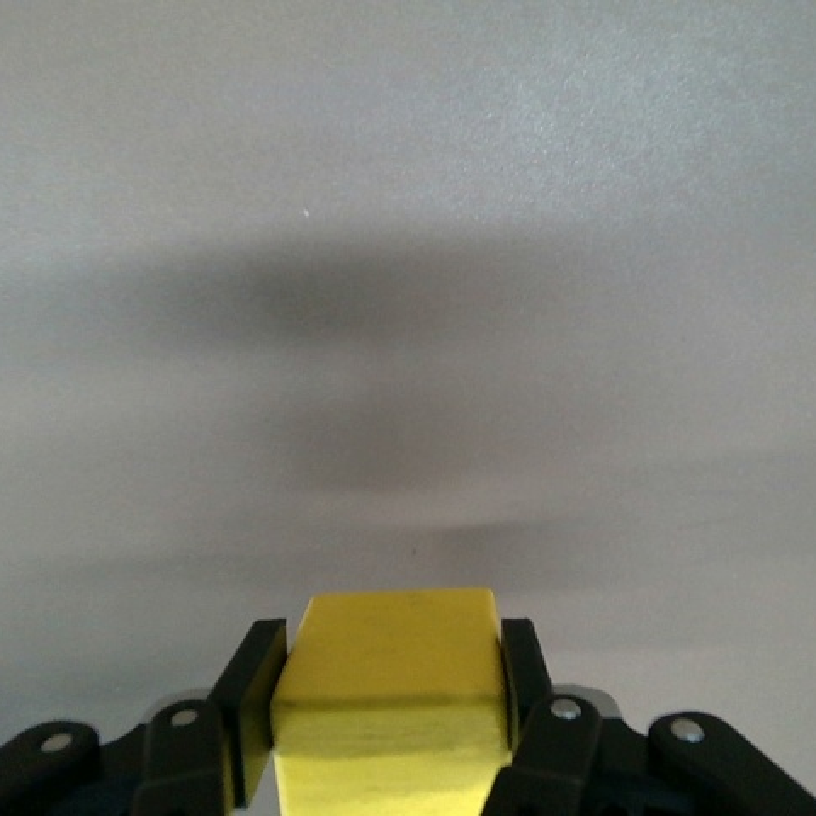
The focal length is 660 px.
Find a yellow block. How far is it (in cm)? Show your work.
Position in the image: (388, 697)
Endpoints: (271, 702), (507, 702)
Span in the image = 507 − 271 = 236 px
Real span ≈ 4.6 cm
Depth = focal length × real span ÷ span in the image = 660 × 4.6 ÷ 236 = 12.9 cm
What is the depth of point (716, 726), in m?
0.11
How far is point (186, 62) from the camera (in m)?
0.18
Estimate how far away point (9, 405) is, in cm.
21.3
